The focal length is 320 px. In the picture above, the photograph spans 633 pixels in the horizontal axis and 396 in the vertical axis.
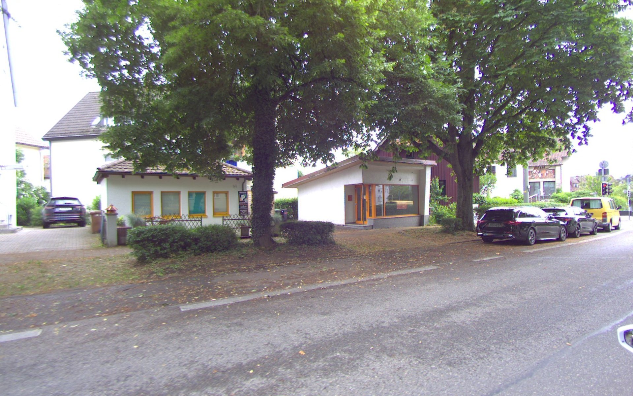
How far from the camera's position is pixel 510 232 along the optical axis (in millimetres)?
12047

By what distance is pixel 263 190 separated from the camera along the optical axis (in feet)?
30.0

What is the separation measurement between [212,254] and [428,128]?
6355 millimetres

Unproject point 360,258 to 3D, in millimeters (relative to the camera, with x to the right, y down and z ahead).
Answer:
(1126, 1502, 8794)

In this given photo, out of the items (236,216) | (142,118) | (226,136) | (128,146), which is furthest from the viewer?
(236,216)

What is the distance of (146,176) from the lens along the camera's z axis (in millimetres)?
14096

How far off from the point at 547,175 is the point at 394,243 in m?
55.6

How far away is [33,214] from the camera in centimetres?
2192

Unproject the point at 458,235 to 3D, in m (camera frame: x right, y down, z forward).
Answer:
(5.97, 1.42, 13.85)

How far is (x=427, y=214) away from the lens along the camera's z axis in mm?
24700

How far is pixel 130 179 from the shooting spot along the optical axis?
1374cm

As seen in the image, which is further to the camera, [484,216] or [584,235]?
[584,235]

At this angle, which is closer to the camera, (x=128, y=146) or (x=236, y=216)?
(x=128, y=146)

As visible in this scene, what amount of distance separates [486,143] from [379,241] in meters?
7.23

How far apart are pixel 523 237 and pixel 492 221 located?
3.88ft

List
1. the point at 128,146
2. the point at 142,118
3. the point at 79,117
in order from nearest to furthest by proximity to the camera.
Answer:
the point at 128,146
the point at 142,118
the point at 79,117

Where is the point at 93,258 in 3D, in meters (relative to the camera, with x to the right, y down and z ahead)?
(-5.68, 1.40, 8.17)

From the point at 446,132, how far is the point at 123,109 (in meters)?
10.9

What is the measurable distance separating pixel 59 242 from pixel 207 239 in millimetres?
6127

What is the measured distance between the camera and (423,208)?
21375 millimetres

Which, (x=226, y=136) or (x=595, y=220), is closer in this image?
(x=226, y=136)

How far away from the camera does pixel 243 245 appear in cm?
892

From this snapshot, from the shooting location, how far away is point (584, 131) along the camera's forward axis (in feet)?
40.0
